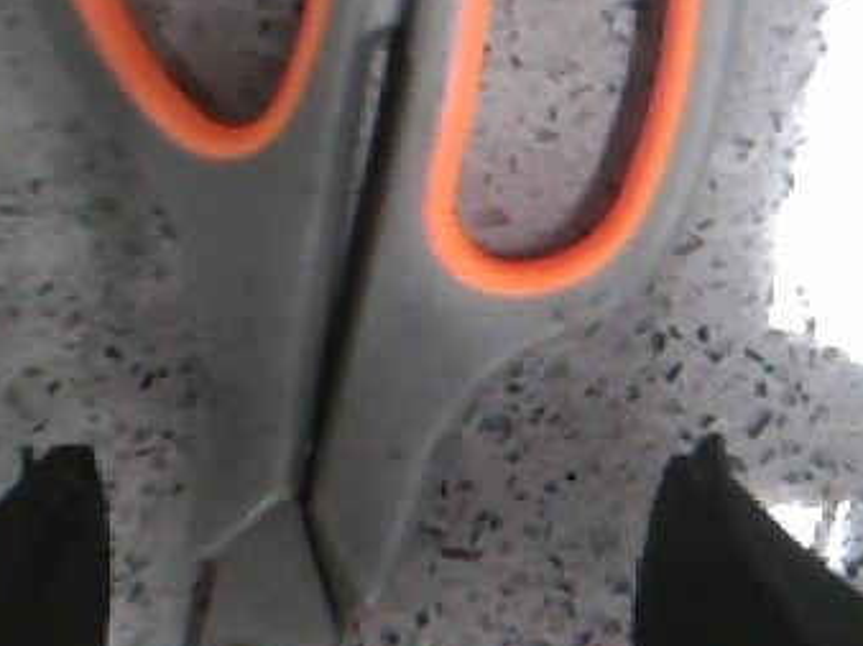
What's the remaining forward stroke to the scissors?
24 mm
What two moves in the plane perpendicular to the gripper's axis would put the TCP in line with the scissors?
left: 2 mm, then up: 10 mm
